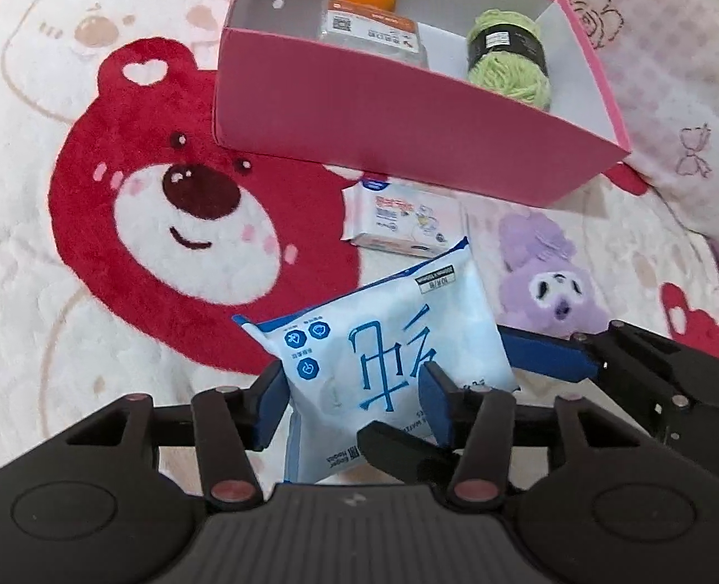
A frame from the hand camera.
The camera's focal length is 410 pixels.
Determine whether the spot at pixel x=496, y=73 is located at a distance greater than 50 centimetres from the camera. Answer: Nope
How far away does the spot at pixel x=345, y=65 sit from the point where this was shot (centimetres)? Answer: Estimated at 18.0 centimetres.
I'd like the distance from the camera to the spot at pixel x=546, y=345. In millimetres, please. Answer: It's roughly 176 millimetres from the lens.
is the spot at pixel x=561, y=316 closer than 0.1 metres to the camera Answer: Nope
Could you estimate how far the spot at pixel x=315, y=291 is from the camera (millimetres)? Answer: It's roughly 255 millimetres from the lens.
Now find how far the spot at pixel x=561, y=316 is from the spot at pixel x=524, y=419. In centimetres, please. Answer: Approximately 20.0 centimetres.
